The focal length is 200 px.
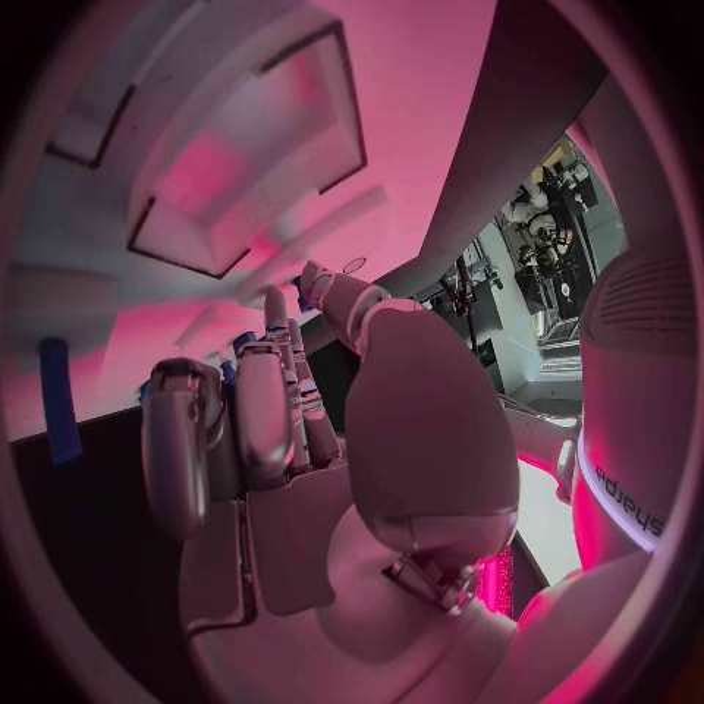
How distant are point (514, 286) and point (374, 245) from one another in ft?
11.404

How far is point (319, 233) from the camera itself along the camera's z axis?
10.5 cm

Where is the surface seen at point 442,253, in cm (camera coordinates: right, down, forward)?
(17.1, -14.2, 31.3)

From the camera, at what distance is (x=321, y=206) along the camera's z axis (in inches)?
3.58

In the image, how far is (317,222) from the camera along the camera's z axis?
101mm

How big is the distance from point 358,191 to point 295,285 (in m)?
0.068

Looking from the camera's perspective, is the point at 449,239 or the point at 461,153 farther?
the point at 449,239

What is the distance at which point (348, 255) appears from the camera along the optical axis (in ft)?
0.467

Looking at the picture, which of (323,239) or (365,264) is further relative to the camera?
(365,264)

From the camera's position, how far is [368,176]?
0.278 feet

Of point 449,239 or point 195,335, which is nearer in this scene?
point 195,335

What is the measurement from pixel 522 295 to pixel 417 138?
3568 millimetres

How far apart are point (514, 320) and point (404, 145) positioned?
11.402 ft

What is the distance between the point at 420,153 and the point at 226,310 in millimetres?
147

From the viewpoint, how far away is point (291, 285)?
13.9 centimetres

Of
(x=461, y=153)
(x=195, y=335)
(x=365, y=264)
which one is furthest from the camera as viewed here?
(x=365, y=264)

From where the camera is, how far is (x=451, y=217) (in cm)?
19.2

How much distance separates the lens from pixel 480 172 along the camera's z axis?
0.121m

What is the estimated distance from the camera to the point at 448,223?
20.4 cm

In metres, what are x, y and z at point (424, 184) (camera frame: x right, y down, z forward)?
(0.051, -0.089, 0.106)

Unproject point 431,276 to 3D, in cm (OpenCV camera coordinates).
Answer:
(21.9, -15.5, 46.7)

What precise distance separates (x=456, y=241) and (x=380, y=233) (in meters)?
0.236

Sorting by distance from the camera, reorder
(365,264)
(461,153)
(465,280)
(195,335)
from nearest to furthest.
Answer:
(461,153) < (195,335) < (365,264) < (465,280)
